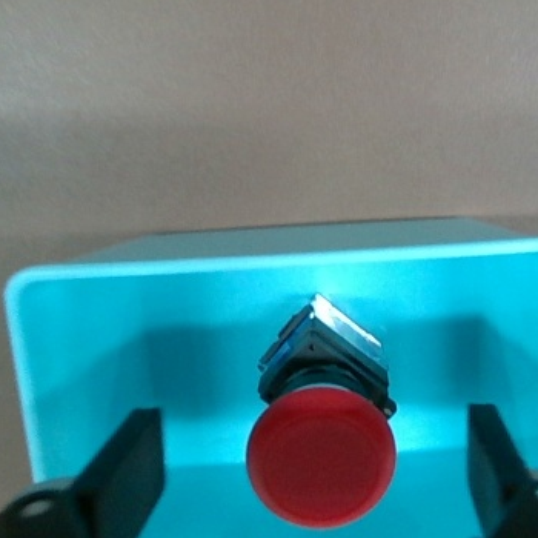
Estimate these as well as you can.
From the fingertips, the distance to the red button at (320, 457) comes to 1.9 cm.
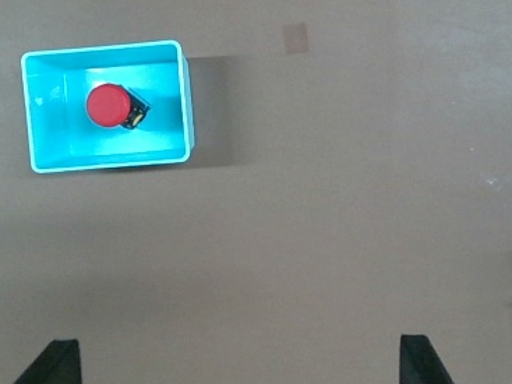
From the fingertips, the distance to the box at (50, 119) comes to 41.7 cm.
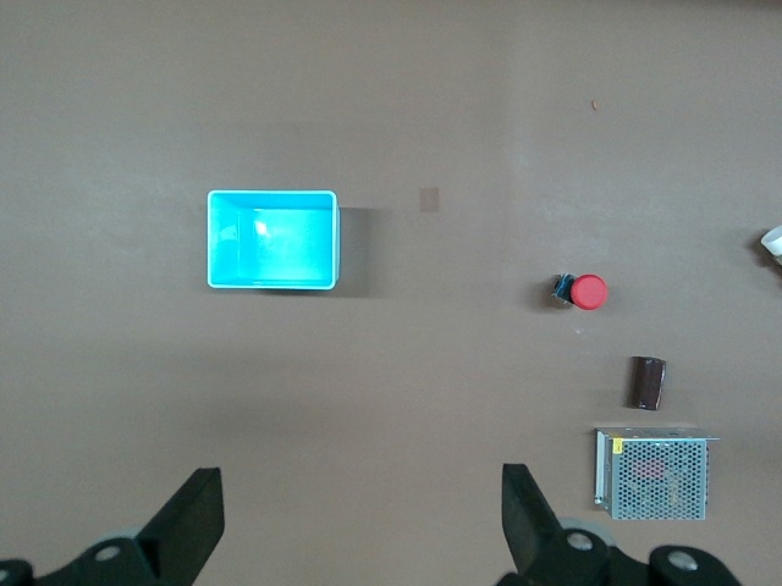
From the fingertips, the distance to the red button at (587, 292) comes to 41.1 cm.
